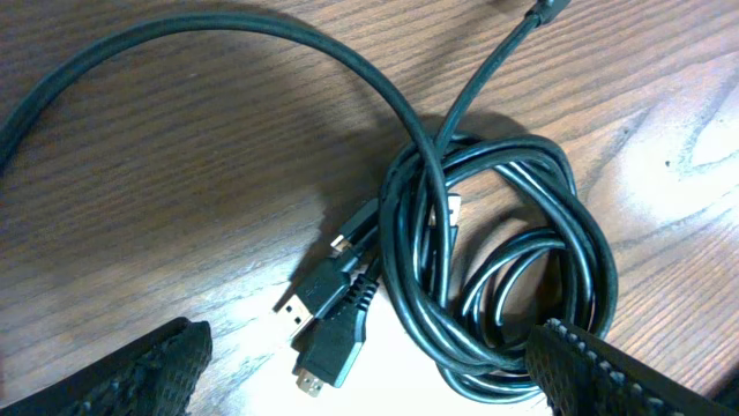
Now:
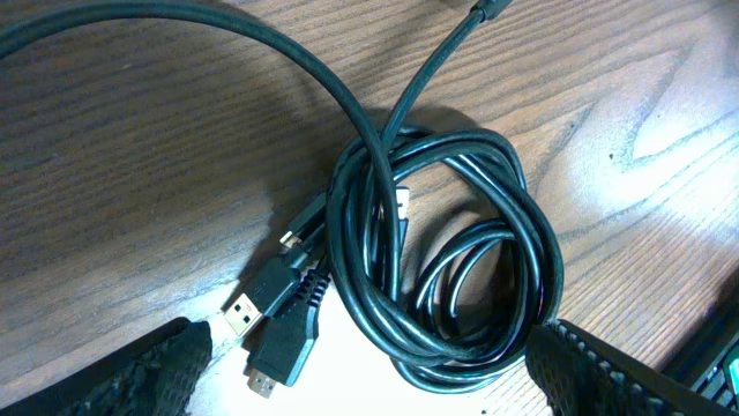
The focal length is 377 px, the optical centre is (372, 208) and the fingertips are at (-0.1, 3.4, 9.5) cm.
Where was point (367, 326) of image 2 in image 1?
[416, 332]
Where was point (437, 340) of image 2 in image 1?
[484, 349]
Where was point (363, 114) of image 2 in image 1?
[416, 120]
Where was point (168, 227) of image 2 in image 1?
[226, 228]
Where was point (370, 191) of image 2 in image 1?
[422, 197]
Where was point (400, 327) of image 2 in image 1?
[448, 334]
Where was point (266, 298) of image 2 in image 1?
[316, 301]
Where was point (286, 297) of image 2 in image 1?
[337, 300]
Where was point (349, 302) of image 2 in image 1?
[399, 307]
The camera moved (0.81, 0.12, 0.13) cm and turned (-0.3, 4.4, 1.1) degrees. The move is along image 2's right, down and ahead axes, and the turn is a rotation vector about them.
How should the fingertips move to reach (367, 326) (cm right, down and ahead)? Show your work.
In image 1: (416, 332)
Lens distortion: small
With the camera's turn undone = (416, 332) rotated by (0.3, -4.4, -1.1) degrees = (389, 328)
Disparity in x = 389 - 367 = 22 px
Pixels from centre = 389 - 372 = 17 px
Depth = (focal length * move right - pixels from centre * move ahead) / disparity = (377 * 0.81 - 17 * 0.13) / 22 = (305.37 - 2.21) / 22 = 303.16 / 22 = 13.8 cm
Right of the camera = (x - centre x) * depth / focal length = (367 - 372) * 13.8 / 377 = -0.2 cm
Down from the camera = (y - centre y) * depth / focal length = (326 - 208) * 13.8 / 377 = 4.3 cm
Offset = (right, down, depth) - fingertips = (-0.2, 4.3, 13.8) - (-0.1, 3.4, 9.5) = (-0.1, 0.9, 4.3) cm
Would the fingertips close on that exact spot? no
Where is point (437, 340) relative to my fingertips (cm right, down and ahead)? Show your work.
In image 1: (484, 349)
Lens distortion: small
With the camera's turn undone = (484, 349) rotated by (0.3, -4.4, -1.1) degrees = (456, 342)
Disparity in x = 456 - 437 = 19 px
Pixels from centre = 456 - 372 = 84 px
Depth = (focal length * move right - pixels from centre * move ahead) / disparity = (377 * 0.81 - 84 * 0.13) / 19 = (305.37 - 10.92) / 19 = 294.45 / 19 = 15.5 cm
Right of the camera = (x - centre x) * depth / focal length = (437 - 372) * 15.5 / 377 = 2.7 cm
Down from the camera = (y - centre y) * depth / focal length = (340 - 208) * 15.5 / 377 = 5.4 cm
Offset = (right, down, depth) - fingertips = (2.7, 5.4, 15.5) - (-0.1, 3.4, 9.5) = (2.8, 2.0, 6.0) cm
Would the fingertips close on that exact spot? no
